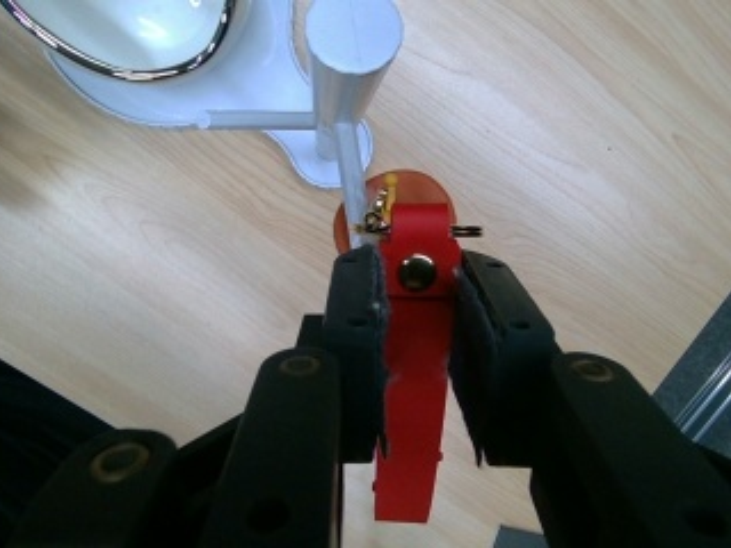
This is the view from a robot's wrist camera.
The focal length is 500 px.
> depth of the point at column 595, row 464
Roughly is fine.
It's 6 centimetres away.
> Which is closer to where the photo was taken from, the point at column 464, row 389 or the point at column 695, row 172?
The point at column 464, row 389, I think.
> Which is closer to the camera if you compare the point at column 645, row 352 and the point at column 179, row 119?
The point at column 179, row 119 is closer.
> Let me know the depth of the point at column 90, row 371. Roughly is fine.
37 centimetres from the camera.
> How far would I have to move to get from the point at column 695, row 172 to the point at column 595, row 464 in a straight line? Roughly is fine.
roughly 41 centimetres
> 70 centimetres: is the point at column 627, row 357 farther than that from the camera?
No
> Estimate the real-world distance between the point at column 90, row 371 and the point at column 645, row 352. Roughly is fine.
~43 centimetres
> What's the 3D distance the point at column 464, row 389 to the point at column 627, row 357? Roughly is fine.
Looks like 36 centimetres.
